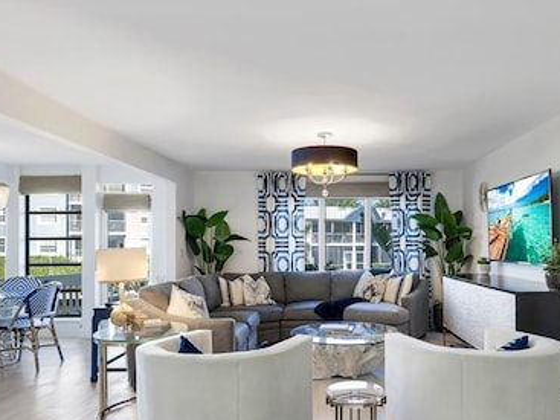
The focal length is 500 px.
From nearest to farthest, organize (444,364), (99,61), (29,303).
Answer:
1. (444,364)
2. (99,61)
3. (29,303)

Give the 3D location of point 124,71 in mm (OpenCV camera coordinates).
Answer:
(-950, -849, 3271)

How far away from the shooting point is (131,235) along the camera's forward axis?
7.16 m

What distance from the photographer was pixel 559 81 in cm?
322

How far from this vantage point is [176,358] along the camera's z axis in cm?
219

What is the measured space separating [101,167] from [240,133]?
9.91ft

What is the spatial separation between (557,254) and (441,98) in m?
1.46

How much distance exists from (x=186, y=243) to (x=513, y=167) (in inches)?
169

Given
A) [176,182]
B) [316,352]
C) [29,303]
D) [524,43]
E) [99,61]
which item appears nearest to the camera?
[524,43]

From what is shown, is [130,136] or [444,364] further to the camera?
[130,136]

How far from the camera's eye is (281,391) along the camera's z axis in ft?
7.63

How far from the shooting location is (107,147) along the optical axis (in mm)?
4733

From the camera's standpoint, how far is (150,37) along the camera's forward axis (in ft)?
9.03

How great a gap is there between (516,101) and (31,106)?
3.48 m

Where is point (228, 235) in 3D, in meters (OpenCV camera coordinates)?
(-0.70, 0.38, 7.03)

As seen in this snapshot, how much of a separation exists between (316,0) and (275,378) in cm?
172

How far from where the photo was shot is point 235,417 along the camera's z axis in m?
2.14

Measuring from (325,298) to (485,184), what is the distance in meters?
2.51

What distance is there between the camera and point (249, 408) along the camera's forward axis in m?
2.16

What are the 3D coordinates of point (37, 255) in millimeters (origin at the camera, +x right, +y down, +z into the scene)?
(-3335, 663, 7207)

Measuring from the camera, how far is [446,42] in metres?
2.66

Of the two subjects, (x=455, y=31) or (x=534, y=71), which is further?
(x=534, y=71)

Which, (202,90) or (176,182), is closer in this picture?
(202,90)
